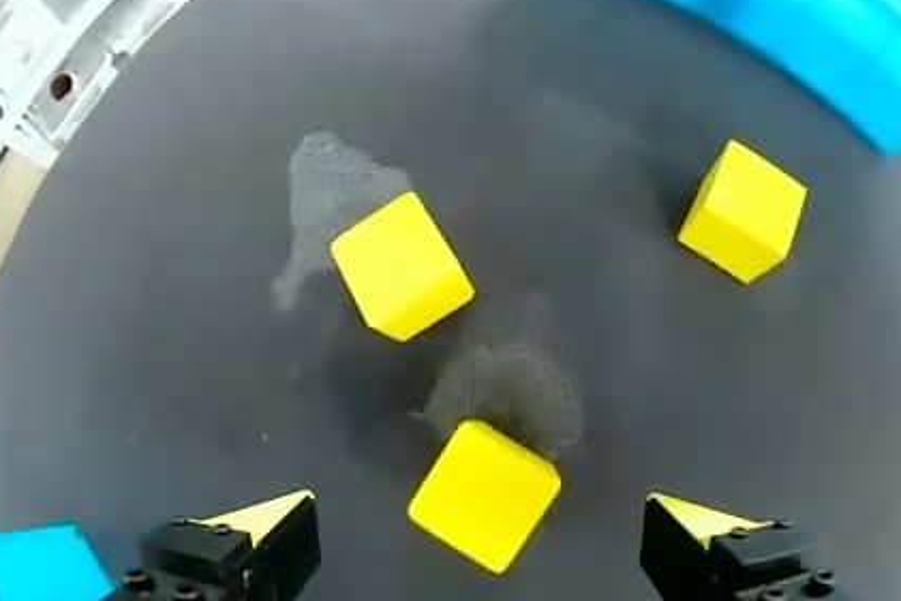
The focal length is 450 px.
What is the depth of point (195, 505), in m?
0.146
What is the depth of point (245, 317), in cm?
15.7
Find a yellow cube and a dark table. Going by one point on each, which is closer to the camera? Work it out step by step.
Yellow cube: at (484, 495), depth ≈ 10.8 cm
Dark table: at (585, 90), depth ≈ 16.0 cm
Comparison: 10.8 < 16.0
Closer to the camera: yellow cube
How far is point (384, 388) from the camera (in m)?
0.147
